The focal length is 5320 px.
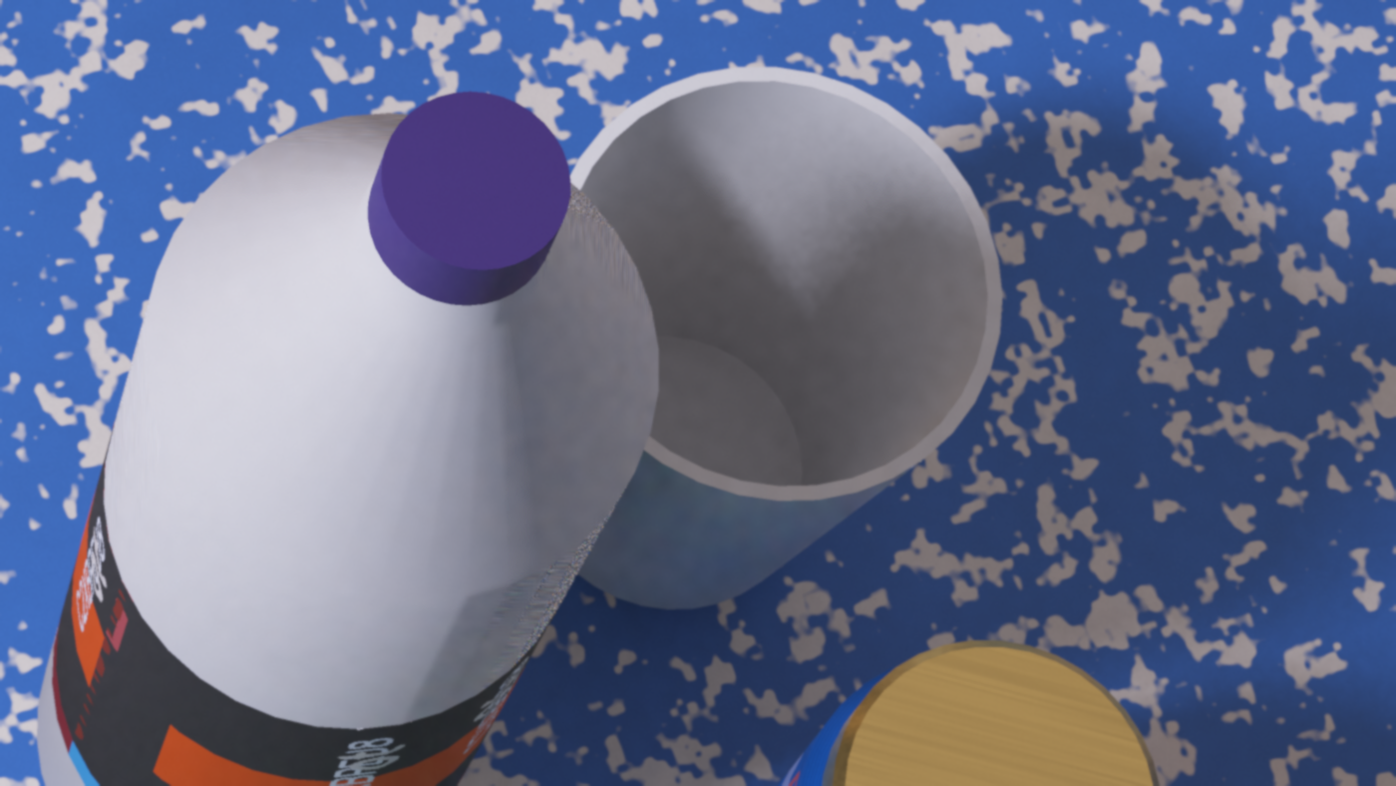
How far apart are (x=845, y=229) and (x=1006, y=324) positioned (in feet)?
0.30

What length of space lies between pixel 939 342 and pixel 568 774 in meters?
0.13

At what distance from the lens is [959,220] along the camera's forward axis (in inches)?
41.97

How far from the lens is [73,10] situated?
116.4 centimetres

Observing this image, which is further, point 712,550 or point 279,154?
point 712,550

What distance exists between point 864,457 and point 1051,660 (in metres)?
0.11

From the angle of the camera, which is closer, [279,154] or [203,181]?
[279,154]

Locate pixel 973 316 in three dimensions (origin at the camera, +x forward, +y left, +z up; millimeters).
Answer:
(1063, -55, 15)

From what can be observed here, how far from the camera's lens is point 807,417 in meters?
1.15

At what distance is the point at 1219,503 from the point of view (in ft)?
3.86

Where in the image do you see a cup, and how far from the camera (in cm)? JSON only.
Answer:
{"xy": [783, 319], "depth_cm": 114.1}

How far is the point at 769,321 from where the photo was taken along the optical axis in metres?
1.15

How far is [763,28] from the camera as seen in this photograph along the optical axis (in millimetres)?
1195

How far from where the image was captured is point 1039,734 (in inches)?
39.70

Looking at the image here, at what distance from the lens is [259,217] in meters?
0.88

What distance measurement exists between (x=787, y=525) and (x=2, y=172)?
0.670 ft

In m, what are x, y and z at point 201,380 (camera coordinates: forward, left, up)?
(0.881, 0.082, 0.002)

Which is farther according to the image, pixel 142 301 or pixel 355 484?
pixel 142 301
